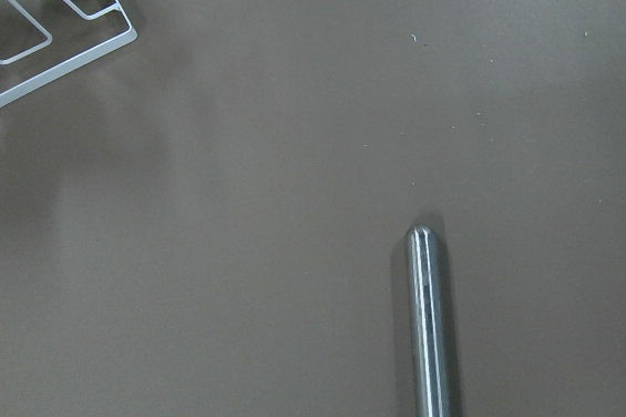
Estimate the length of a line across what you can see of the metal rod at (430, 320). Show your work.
Physical size ≈ 2.1 cm
Edges: (413, 322), (441, 320)
Apparent size = √((441 − 413)² + (322 − 320)²) = 28 px
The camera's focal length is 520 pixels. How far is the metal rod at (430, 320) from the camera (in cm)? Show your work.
Distance from the camera = focal length × physical size ÷ apparent size = 520 × 2.1 ÷ 28 = 39.0 cm
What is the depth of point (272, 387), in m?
0.362
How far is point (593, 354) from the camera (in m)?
0.387
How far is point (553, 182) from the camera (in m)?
0.417
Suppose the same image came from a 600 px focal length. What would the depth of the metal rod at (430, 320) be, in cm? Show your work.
Distance from the camera = focal length × physical size ÷ apparent size = 600 × 2.1 ÷ 28 = 45.0 cm
